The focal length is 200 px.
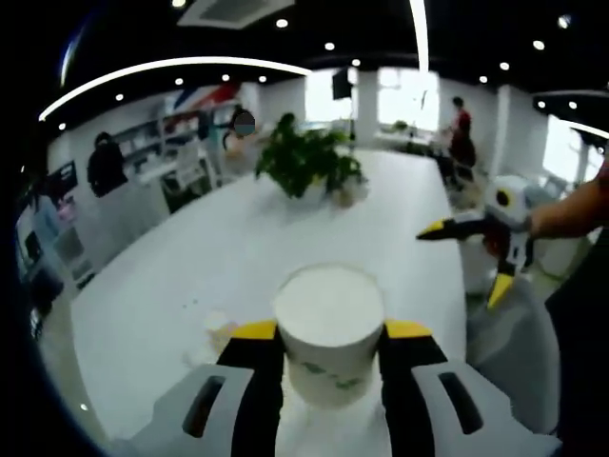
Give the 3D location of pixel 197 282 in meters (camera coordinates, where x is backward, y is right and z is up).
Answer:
(-0.452, -0.344, -0.129)

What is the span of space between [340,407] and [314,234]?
549mm

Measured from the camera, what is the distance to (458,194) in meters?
2.676

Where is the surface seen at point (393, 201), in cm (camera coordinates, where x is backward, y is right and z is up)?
(-82.4, 28.7, 13.8)

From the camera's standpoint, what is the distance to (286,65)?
12.252 ft

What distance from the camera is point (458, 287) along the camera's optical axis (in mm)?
417

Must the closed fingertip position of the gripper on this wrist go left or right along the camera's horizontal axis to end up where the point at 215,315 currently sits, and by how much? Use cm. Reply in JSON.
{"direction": "left", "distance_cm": 18.6}

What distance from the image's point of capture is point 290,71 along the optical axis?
14.783 feet

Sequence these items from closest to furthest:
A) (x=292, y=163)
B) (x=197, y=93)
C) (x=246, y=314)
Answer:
(x=246, y=314)
(x=292, y=163)
(x=197, y=93)

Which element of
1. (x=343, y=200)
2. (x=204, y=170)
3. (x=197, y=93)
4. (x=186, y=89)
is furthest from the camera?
(x=197, y=93)

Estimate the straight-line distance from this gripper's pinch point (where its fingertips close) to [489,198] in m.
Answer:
0.277

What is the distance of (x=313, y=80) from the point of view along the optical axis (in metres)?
4.517

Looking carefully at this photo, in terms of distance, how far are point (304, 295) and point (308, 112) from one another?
6082 millimetres

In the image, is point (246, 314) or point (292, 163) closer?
point (246, 314)

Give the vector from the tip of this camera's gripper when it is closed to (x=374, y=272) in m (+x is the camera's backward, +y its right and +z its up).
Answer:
(-0.358, 0.121, -0.045)

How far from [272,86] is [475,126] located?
584.2 cm

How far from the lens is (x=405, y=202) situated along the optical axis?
0.813 metres

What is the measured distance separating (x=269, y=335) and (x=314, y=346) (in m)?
0.029

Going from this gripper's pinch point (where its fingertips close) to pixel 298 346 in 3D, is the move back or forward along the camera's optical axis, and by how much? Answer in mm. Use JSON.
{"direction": "back", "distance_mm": 49}

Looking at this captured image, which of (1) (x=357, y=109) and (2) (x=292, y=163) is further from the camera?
(1) (x=357, y=109)

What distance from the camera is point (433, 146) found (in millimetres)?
2736

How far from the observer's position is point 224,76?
3.785m

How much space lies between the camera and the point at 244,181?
3.692 ft

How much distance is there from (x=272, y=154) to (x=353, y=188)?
327 millimetres

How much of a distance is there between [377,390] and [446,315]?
0.726 feet

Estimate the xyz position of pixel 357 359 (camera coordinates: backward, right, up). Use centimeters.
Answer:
(-7.7, 1.4, -5.6)

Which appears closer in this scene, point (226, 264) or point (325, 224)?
point (226, 264)
